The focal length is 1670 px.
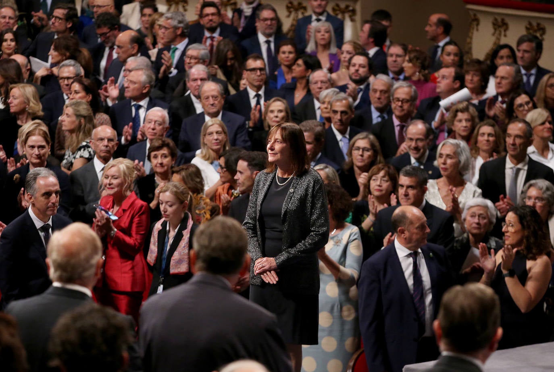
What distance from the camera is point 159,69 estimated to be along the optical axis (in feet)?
59.7

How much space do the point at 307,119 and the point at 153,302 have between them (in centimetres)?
1092

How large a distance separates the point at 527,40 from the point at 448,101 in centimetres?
354

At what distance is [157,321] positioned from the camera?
17.5 feet

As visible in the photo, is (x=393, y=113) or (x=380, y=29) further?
(x=380, y=29)

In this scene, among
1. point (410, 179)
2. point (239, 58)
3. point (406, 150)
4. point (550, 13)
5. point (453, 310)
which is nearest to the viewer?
point (453, 310)

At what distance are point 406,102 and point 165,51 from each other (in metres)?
3.34

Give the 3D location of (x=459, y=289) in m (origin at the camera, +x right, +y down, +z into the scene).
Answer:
(0.55, 0.31, 5.05)

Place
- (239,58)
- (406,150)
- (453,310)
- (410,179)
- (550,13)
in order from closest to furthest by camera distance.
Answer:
(453,310), (410,179), (406,150), (239,58), (550,13)

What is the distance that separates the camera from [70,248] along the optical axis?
5.49m

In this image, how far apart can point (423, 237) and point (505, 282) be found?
84 centimetres

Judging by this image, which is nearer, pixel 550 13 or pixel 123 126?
pixel 123 126

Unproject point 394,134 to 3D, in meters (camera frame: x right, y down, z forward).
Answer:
(1.08, -0.47, 15.34)

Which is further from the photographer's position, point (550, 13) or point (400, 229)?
point (550, 13)

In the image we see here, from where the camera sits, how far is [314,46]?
1981 cm

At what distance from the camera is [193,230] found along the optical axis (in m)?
10.7

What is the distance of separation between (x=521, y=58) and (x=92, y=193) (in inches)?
311

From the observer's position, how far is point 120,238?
10.7 meters

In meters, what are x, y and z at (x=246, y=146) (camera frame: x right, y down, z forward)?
(-0.27, -0.35, 14.83)

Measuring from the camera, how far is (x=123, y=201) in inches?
447

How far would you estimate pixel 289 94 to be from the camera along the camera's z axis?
17266 mm

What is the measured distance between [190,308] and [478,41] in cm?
1864

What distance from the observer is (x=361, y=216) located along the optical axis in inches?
495
